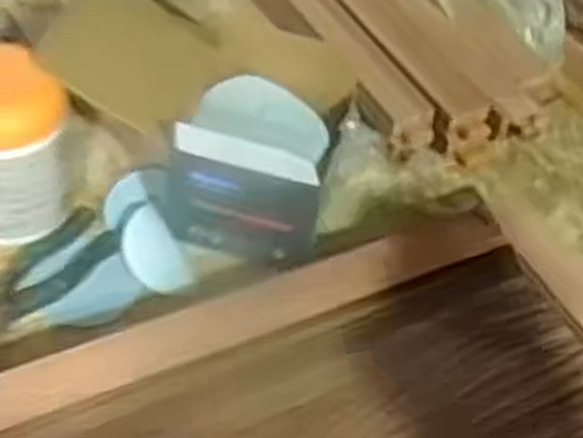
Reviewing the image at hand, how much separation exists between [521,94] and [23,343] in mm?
533

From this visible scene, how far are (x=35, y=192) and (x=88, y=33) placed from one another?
0.499 feet

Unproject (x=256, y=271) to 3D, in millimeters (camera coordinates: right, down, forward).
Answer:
(-31, 44, 890)

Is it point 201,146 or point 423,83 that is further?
point 423,83

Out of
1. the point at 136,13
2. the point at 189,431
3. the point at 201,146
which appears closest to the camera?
the point at 189,431

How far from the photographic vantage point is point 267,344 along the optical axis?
0.798m

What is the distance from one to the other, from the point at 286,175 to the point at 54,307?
22.3 centimetres

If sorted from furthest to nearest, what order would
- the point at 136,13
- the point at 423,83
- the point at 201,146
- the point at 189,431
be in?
1. the point at 423,83
2. the point at 136,13
3. the point at 201,146
4. the point at 189,431

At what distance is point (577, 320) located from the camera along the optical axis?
83.7 centimetres

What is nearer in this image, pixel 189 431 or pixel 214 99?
pixel 189 431

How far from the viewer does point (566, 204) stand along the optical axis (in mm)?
1001

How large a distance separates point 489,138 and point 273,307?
299 mm

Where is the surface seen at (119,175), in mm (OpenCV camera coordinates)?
(-165, -41, 980)

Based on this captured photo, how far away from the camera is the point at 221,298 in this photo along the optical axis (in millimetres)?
866

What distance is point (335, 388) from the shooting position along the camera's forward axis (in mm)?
778

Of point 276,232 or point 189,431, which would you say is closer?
point 189,431

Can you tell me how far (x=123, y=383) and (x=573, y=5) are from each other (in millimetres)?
681

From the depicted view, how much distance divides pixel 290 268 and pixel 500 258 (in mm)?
177

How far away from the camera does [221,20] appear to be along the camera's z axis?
1.080 meters

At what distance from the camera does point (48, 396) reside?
0.765 m

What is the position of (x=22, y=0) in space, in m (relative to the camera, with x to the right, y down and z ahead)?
(-0.294, -0.238, 1.110)

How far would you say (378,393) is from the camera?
77.4cm

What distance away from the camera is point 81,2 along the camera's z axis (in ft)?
2.938
